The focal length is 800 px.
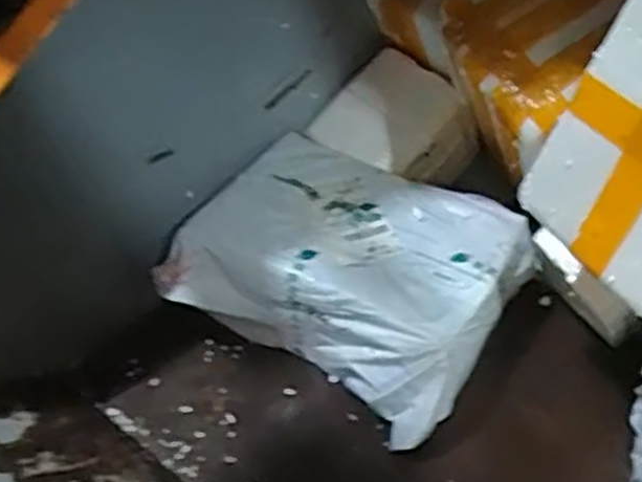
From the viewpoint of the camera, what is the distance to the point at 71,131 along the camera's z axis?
0.663 m

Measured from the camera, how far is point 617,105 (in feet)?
1.815

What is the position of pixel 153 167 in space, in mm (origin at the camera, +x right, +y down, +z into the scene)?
(-157, -70, 773)

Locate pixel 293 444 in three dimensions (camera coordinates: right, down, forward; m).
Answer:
(-0.024, 0.187, 0.753)

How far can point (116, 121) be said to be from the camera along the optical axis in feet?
2.308

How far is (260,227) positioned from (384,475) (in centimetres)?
25.6

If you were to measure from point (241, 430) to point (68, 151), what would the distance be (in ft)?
0.971

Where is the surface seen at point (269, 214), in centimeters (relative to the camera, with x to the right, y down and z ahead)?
(-4.9, -2.6, 78.6)

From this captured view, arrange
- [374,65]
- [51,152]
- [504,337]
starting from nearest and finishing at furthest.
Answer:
[51,152] < [504,337] < [374,65]

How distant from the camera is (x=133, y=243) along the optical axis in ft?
2.576

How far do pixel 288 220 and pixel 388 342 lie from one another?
15.7 cm

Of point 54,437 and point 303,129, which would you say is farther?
point 303,129

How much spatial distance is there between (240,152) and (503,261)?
0.967ft

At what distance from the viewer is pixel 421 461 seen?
0.739m

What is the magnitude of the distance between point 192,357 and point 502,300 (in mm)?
314

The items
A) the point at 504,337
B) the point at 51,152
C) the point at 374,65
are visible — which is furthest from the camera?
the point at 374,65

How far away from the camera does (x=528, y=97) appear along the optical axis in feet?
2.306

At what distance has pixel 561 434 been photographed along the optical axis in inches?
29.83

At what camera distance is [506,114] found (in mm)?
721

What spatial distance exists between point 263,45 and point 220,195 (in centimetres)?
15.5

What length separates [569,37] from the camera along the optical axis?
0.698 m

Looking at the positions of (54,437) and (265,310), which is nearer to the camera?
(54,437)

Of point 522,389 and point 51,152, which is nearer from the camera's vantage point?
point 51,152
